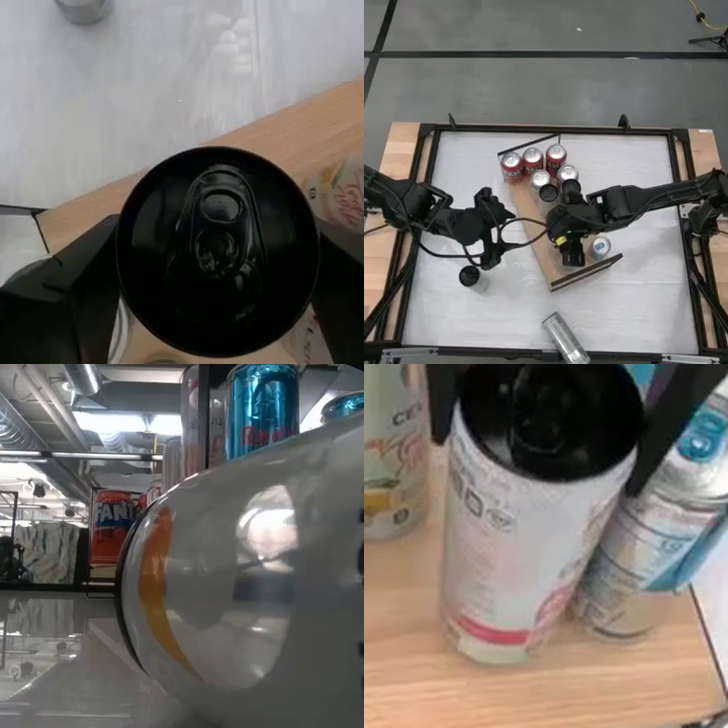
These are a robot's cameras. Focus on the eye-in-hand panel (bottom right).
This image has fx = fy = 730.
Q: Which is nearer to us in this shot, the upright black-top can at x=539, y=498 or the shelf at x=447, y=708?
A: The upright black-top can, it seems.
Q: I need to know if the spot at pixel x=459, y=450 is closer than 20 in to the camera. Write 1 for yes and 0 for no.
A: 1
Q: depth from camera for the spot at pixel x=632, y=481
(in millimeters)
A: About 229 mm.
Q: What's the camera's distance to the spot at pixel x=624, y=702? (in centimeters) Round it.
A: 35 cm or so.
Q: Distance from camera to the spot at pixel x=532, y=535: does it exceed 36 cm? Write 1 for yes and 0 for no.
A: 0
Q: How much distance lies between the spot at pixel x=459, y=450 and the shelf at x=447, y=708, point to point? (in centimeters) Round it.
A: About 16 cm.
